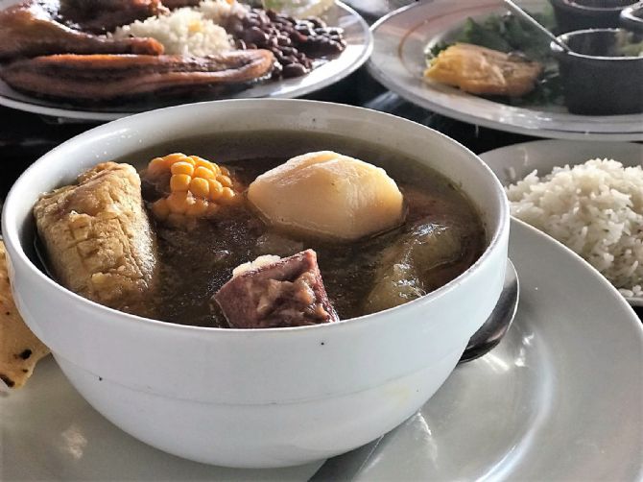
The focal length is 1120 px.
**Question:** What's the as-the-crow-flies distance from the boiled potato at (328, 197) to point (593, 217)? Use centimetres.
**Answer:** approx. 22.2 cm

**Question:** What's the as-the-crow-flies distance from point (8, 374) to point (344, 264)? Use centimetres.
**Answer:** approx. 11.3 cm

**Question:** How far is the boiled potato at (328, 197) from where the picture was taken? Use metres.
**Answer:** approx. 0.383 m

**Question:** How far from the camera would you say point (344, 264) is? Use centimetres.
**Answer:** approx. 37.1 cm

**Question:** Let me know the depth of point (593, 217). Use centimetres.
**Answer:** approx. 56.0 cm

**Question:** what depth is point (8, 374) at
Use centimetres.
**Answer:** approx. 35.8 cm

